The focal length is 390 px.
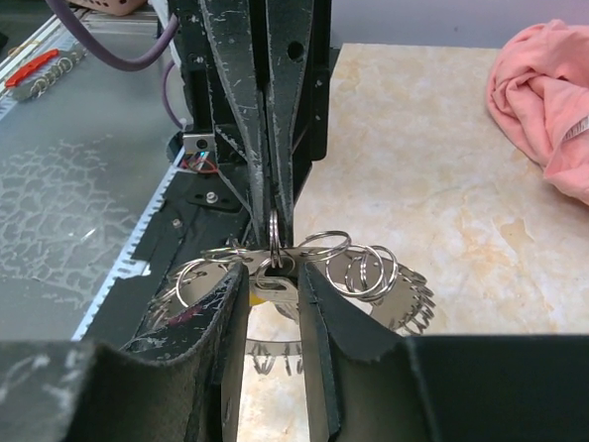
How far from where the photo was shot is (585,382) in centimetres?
3.3

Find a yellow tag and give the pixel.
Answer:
[257,298]

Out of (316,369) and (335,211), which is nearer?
(316,369)

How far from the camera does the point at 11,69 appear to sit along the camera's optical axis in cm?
69.1

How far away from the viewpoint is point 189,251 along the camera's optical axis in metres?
0.428

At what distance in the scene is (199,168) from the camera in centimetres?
48.8

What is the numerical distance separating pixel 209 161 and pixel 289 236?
14.42 inches

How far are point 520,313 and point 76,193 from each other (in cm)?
52.1

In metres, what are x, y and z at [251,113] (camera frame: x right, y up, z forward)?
(-0.017, 0.043, 0.154)

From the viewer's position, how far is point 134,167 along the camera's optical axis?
1.677 feet

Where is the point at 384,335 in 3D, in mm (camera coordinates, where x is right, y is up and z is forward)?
(18, -23, 80)

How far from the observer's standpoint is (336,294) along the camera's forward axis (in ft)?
0.355

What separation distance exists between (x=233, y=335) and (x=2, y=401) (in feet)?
0.225

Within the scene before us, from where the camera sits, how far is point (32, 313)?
0.403 metres

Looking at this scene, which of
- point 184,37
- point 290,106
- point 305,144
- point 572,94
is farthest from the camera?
point 572,94

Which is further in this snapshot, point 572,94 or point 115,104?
point 115,104

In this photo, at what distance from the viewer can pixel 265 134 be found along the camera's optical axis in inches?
6.09

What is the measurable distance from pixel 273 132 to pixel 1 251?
462mm
